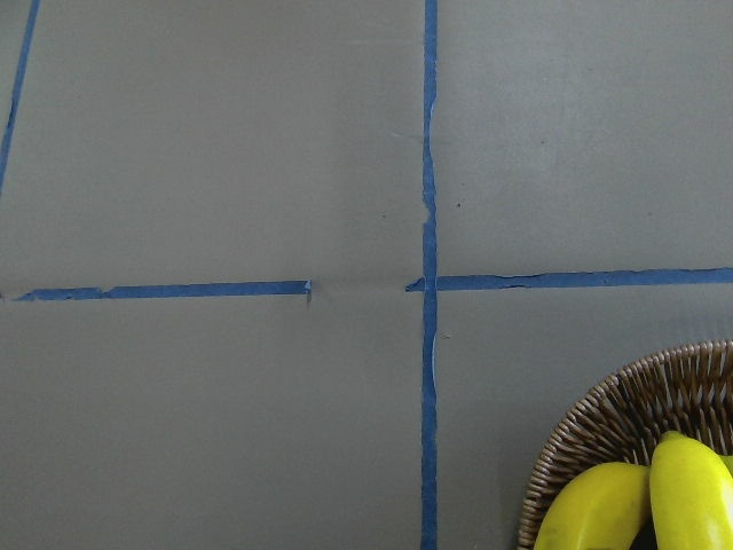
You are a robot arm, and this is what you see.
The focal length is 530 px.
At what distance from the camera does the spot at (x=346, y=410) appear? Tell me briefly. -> I'd say 365 mm.
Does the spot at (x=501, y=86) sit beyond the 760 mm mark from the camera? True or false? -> false
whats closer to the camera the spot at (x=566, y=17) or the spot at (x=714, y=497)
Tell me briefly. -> The closer one is the spot at (x=714, y=497).
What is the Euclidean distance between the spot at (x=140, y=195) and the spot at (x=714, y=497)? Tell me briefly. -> About 439 mm apart.
